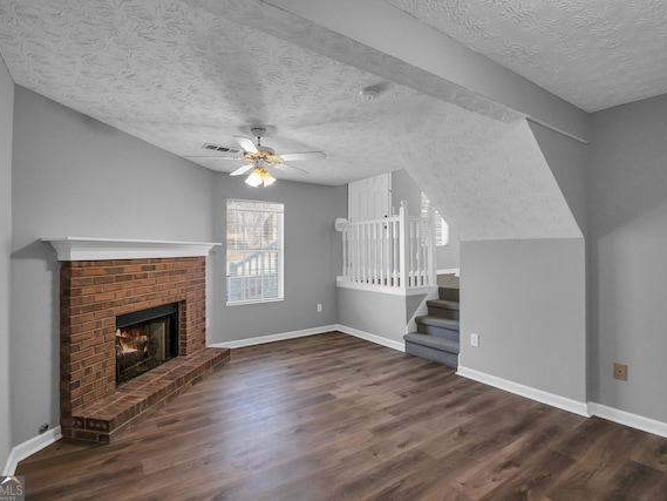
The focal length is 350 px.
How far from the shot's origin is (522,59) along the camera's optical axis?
2.05 metres

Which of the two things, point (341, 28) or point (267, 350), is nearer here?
point (341, 28)

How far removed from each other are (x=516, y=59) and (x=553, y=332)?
223 cm

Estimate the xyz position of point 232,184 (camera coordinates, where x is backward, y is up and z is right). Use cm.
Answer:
(-473, 89, -138)

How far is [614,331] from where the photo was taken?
2827 millimetres

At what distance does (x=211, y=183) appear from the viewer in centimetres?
457

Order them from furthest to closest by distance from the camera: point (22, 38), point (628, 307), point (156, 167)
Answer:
point (156, 167) → point (628, 307) → point (22, 38)

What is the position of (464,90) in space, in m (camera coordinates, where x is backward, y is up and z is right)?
(-1.92, 0.86, 0.71)

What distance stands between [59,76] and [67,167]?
27.2 inches

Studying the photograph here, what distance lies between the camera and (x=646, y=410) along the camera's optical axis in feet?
8.76

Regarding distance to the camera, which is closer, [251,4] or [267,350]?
[251,4]

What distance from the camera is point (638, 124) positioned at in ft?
8.87

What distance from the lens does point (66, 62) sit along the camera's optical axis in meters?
2.02

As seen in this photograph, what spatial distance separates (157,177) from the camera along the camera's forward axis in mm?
3599

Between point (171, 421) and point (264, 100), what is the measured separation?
101 inches

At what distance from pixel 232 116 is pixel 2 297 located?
1.94 meters

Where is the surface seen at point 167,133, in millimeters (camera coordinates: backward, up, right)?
(-3195, 1080, -1539)

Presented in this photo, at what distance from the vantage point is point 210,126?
9.93 ft

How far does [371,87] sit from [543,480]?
2.63 m

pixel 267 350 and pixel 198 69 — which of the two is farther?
pixel 267 350

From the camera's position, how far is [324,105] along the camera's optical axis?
265 centimetres

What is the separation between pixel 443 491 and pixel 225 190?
4.03 metres

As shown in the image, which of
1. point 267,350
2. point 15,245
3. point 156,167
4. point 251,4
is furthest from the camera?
point 267,350
